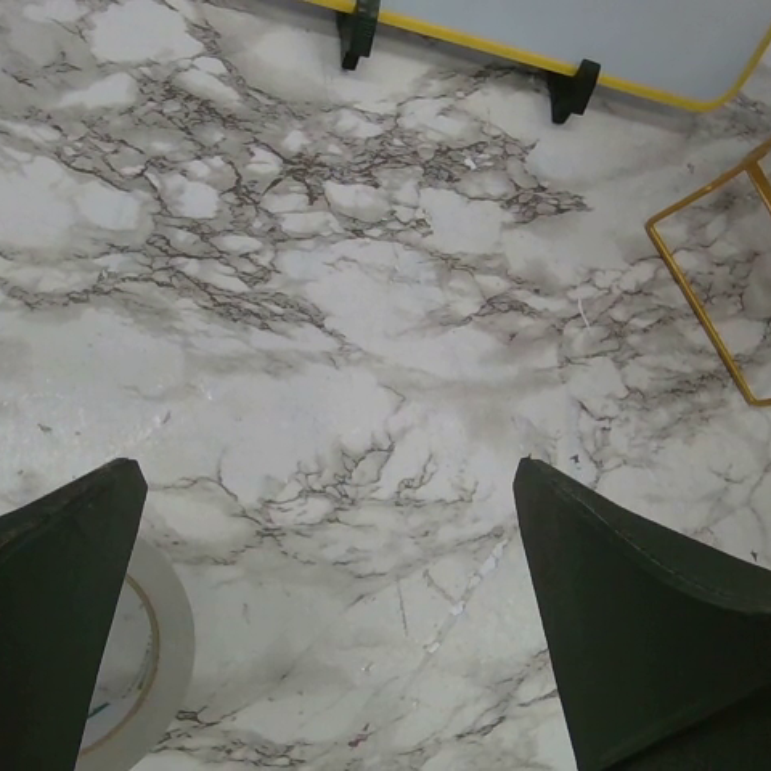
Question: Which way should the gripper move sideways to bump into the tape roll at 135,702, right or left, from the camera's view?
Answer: left

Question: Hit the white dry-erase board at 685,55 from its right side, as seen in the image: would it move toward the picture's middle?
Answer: yes

